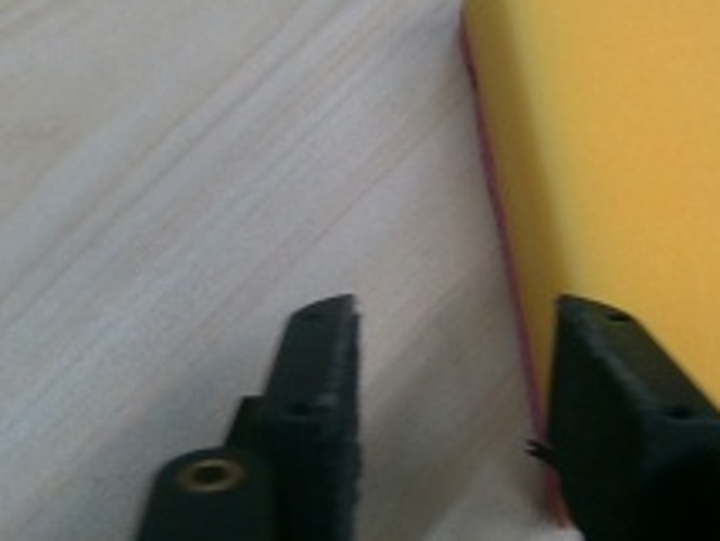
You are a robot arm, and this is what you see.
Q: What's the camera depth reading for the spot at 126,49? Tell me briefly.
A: Roughly 155 millimetres.
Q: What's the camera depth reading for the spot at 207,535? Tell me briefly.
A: Roughly 61 millimetres.
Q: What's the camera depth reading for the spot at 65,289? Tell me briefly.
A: Roughly 135 millimetres.
